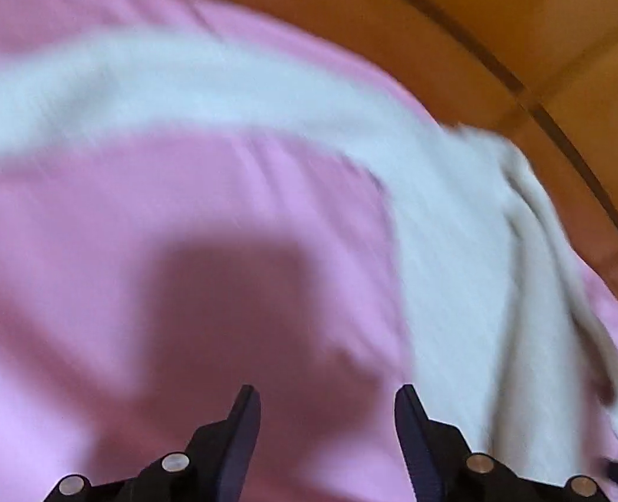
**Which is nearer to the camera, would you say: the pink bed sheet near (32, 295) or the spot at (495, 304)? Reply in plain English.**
Pretty sure it's the pink bed sheet near (32, 295).

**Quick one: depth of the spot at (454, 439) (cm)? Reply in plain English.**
The depth is 8.0cm.

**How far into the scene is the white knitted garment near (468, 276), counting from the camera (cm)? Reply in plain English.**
About 26.4cm.

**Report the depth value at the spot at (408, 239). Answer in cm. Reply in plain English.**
I'd estimate 25.5cm.

